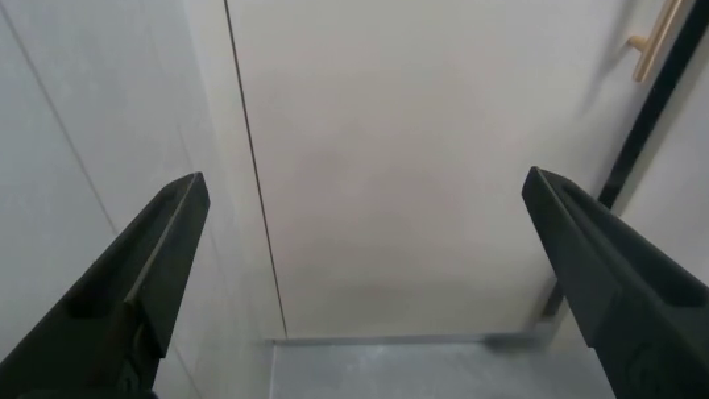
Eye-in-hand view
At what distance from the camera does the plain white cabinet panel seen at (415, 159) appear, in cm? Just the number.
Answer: 50.2
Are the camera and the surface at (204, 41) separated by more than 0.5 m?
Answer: no
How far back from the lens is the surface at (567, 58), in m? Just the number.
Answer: 0.435
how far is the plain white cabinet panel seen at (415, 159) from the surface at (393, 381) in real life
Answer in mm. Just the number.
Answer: 397
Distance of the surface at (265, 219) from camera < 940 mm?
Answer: yes
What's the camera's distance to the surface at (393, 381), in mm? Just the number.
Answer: 702
